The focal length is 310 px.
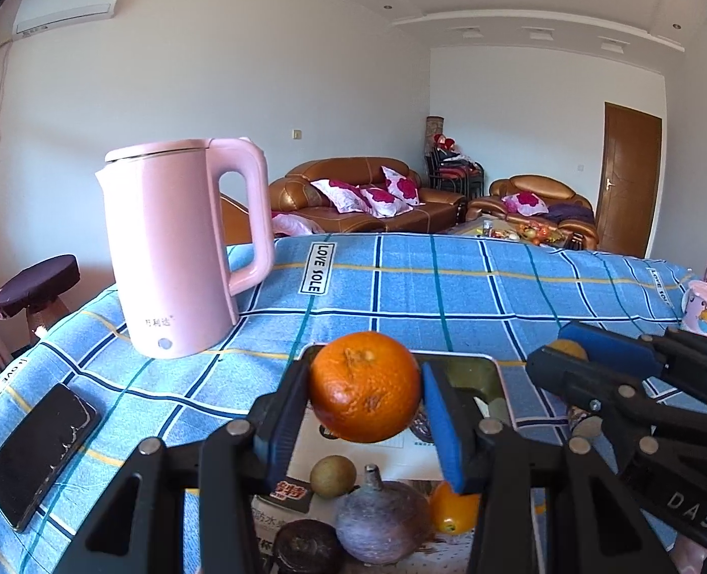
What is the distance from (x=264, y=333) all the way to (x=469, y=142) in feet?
14.562

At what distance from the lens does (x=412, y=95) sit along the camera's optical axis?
3.600 meters

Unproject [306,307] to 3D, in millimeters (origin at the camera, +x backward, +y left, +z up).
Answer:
(-365, 57, -24)

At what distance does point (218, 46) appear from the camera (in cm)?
166.3

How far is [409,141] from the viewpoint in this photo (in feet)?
12.490

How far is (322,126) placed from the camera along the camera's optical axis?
272.4cm

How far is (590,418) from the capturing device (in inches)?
6.47

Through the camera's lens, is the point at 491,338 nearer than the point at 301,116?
Yes

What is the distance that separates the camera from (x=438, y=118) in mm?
3968

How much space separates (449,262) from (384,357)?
1.074 ft

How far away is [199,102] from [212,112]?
0.135 metres

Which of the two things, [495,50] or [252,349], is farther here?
[495,50]

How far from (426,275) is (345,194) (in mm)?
2035

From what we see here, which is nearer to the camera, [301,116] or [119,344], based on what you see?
[119,344]

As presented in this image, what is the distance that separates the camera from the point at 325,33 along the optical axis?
7.579 ft

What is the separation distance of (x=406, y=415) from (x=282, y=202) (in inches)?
94.50

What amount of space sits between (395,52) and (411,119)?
3.281 ft

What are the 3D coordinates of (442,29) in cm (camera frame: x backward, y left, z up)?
(-289.5, -113.8, 341.9)

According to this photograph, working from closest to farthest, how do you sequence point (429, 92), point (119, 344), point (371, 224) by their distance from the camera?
point (119, 344) → point (371, 224) → point (429, 92)

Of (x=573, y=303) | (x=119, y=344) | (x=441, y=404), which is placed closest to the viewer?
(x=441, y=404)

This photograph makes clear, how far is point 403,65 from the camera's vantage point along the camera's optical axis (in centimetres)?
330.4

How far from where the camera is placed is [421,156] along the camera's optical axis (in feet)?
13.460

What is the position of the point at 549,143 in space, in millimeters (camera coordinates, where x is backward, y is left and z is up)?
(-3141, -2564, 1906)
